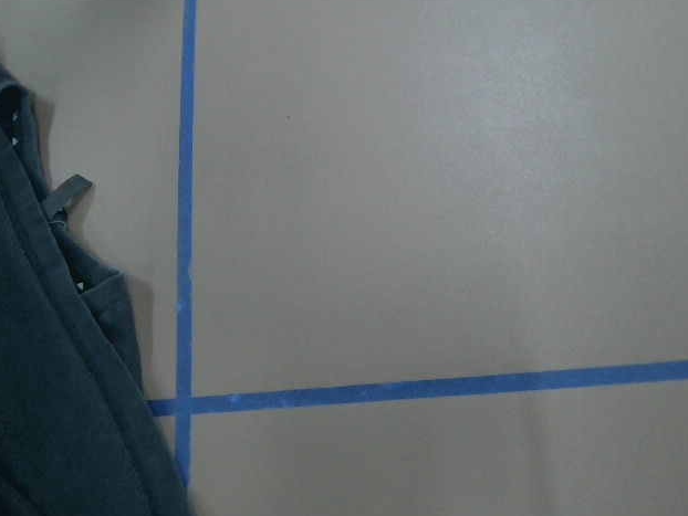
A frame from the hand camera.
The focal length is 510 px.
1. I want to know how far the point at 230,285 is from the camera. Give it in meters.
0.323 m.
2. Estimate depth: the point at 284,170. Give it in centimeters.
34.1 cm.
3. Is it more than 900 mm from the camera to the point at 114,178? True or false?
False.
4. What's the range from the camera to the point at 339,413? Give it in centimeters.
29.0 cm.
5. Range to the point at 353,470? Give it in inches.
11.1 in.
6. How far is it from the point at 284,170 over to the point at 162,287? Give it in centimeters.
11.0 cm.
